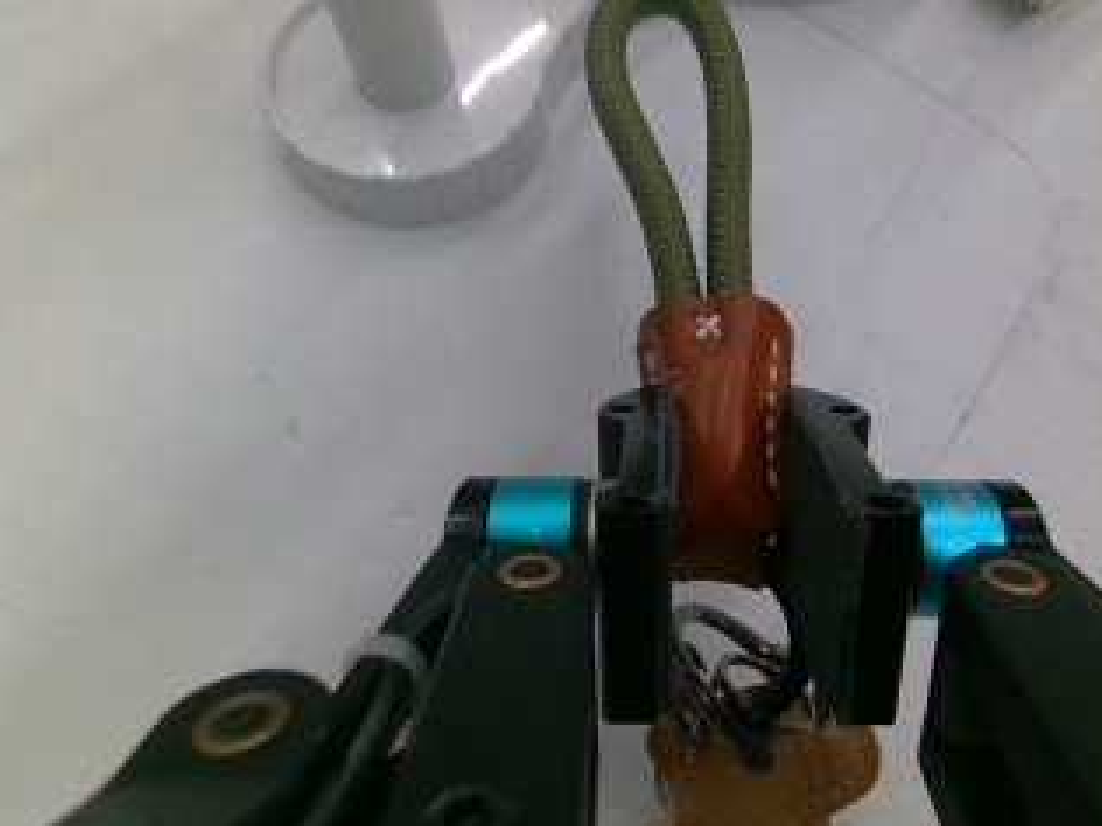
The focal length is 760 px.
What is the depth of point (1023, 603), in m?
0.068
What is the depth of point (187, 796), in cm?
5.0
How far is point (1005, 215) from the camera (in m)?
0.176
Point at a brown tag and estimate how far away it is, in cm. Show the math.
Location: (781, 803)
Endpoints: (669, 780), (872, 780)
Apparent size = 872 - 669 = 203 px
Real size ≈ 2.6 cm
Distance = focal length * real size / apparent size = 760 * 2.6 / 203 = 9.7 cm
